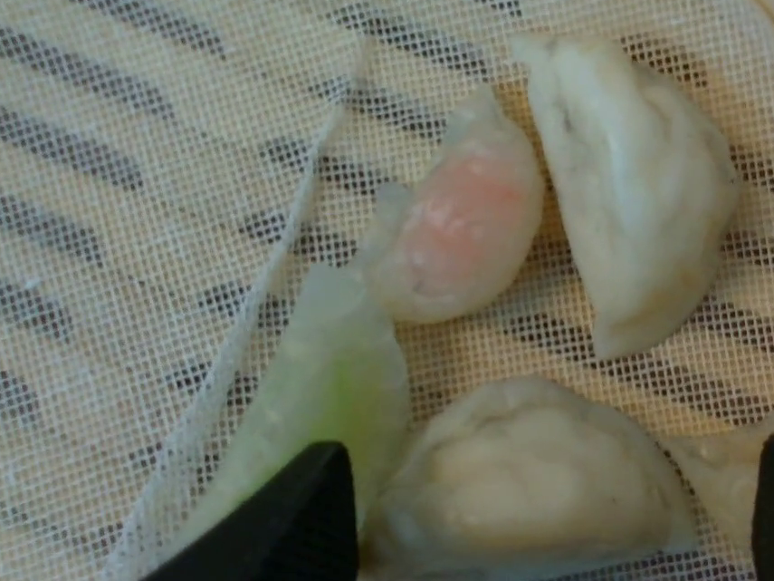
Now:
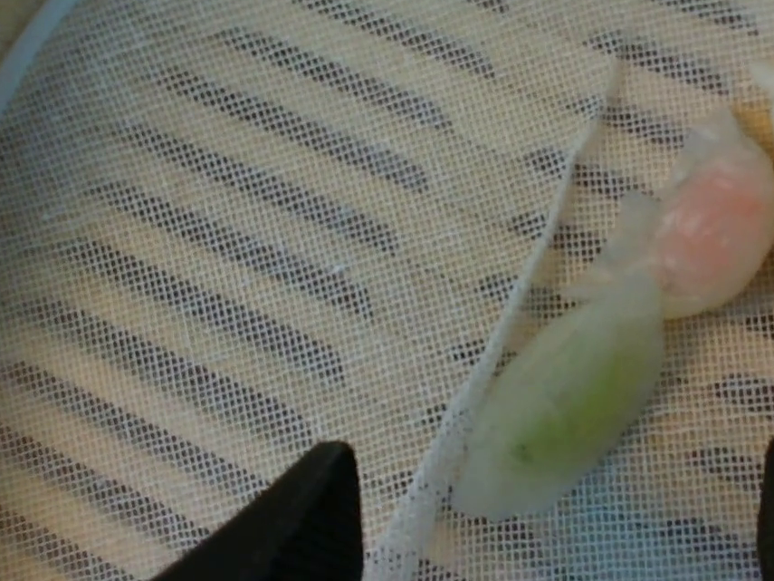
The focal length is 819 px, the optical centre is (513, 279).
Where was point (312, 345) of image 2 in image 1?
[1, 377]
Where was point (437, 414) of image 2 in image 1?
[155, 454]
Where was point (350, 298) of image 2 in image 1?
[48, 319]
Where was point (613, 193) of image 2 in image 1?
[369, 187]
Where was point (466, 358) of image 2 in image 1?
[192, 385]
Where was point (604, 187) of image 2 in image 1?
[358, 181]
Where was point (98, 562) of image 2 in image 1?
out of view
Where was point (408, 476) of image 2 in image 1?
[129, 526]
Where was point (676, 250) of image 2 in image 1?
[425, 245]
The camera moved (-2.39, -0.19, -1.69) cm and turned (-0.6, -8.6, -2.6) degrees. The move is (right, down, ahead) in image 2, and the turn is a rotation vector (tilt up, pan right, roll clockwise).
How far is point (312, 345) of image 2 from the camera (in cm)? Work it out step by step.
Match in image 1: (1, 377)
Lens distortion: small
With the camera's turn undone = (1, 377) rotated by (0.6, 8.6, 2.6) degrees = (155, 342)
Disparity in x = 155 - 312 = -157 px
Pixels from centre = 155 - 513 = -358 px
Depth = (focal length × move right - pixels from centre × move ahead) / disparity = (819 × (-2.39) - (-358) × (-1.69)) / (-157) = (-1957.41 - 605.02) / (-157) = -2562.43 / (-157) = 16.3 cm
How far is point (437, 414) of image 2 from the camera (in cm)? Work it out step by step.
Match in image 1: (155, 454)
Lens distortion: small
With the camera's turn undone = (155, 454) rotated by (0.6, 8.6, 2.6) degrees = (287, 423)
Disparity in x = 287 - 437 = -150 px
Pixels from centre = 287 - 513 = -226 px
Depth = (focal length × move right - pixels from centre × move ahead) / disparity = (819 × (-2.39) - (-226) × (-1.69)) / (-150) = (-1957.41 - 381.94) / (-150) = -2339.35 / (-150) = 15.6 cm
